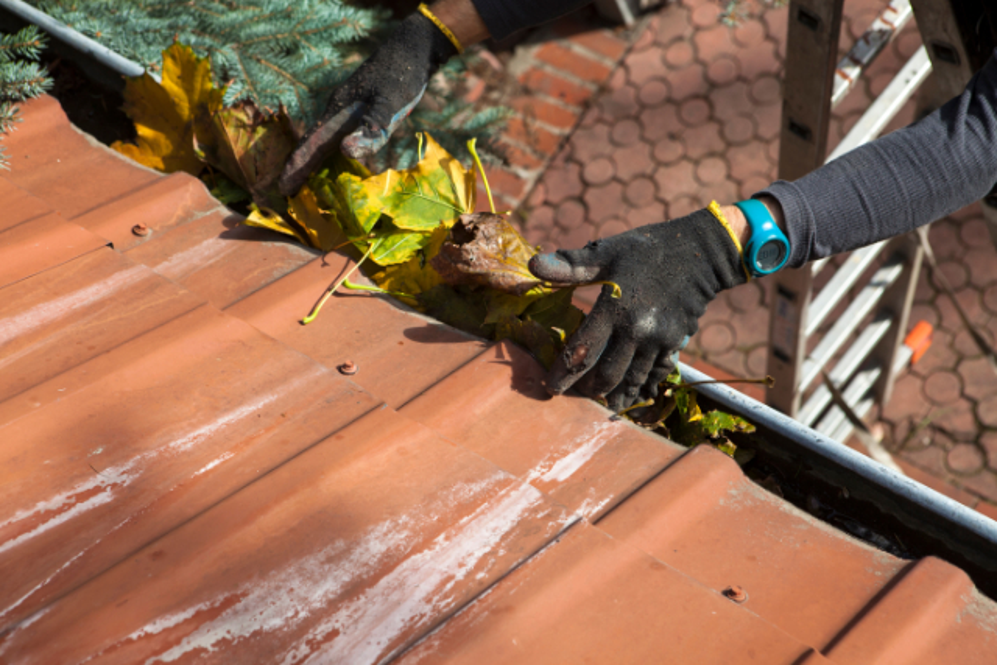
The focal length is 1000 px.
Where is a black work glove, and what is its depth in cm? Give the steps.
Location: (642, 304)
Opposite edges: (560, 393), (714, 217)
Size in pixels = sqrt((714 - 560)**2 + (393 - 217)**2) = 234 px
Actual size ~ 19.1 cm
Depth = focal length * actual size / size in pixels = 1000 * 19.1 / 234 = 81.6 cm
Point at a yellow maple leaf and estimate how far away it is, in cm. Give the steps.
Location: (170, 111)
Opposite edges: (151, 167), (190, 49)
Size in pixels = sqrt((190 - 151)**2 + (167 - 49)**2) = 124 px
Actual size ~ 12.5 cm
Depth = focal length * actual size / size in pixels = 1000 * 12.5 / 124 = 100.8 cm
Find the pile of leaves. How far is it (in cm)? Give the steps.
Location: (385, 226)
Opposite edges: (128, 86), (750, 427)
Size in pixels = sqrt((750 - 128)**2 + (427 - 86)**2) = 709 px
Actual size ~ 63.7 cm
Depth = focal length * actual size / size in pixels = 1000 * 63.7 / 709 = 89.8 cm
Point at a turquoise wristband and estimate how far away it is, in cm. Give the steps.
Location: (764, 240)
Opposite edges: (753, 200), (771, 273)
Size in pixels = sqrt((771 - 753)**2 + (273 - 200)**2) = 75 px
Actual size ~ 6.4 cm
Depth = focal length * actual size / size in pixels = 1000 * 6.4 / 75 = 85.3 cm
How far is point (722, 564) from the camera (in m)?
0.68
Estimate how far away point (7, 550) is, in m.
0.66
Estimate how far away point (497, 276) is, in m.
0.81
